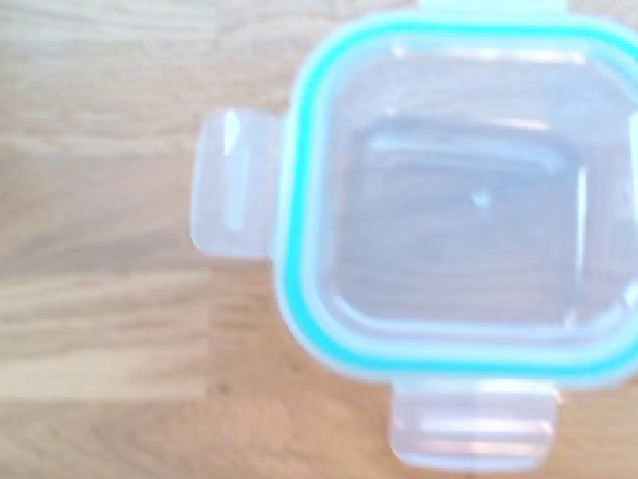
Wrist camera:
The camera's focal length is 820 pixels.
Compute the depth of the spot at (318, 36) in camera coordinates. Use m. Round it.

The distance between the lens and the spot at (318, 36) is 0.34 meters.

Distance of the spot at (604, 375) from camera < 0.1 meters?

no

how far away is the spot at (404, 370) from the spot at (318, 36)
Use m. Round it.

The spot at (404, 370) lies at a distance from the spot at (318, 36) of about 0.14 meters.

